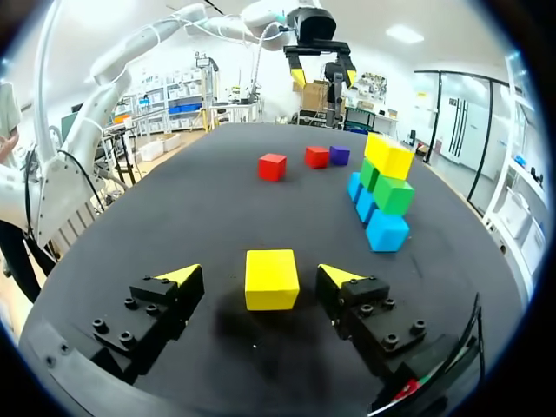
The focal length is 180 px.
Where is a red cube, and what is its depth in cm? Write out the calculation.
Pixel: (271, 164)
Edge pixels: (258, 166), (285, 168)
Apparent size = √((285 − 258)² + (168 − 166)²) = 27 px
Actual size ≈ 3.8 cm
Distance = focal length × actual size ÷ apparent size = 180 × 3.8 ÷ 27 = 25.3 cm
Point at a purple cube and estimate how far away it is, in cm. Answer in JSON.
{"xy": [339, 152], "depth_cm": 31.0}
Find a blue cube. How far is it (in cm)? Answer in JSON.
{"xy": [387, 230], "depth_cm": 13.4}
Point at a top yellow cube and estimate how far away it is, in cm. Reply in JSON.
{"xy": [391, 158], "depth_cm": 13.7}
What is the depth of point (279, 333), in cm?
9.3
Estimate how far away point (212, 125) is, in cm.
212.3
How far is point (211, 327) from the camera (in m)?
0.094
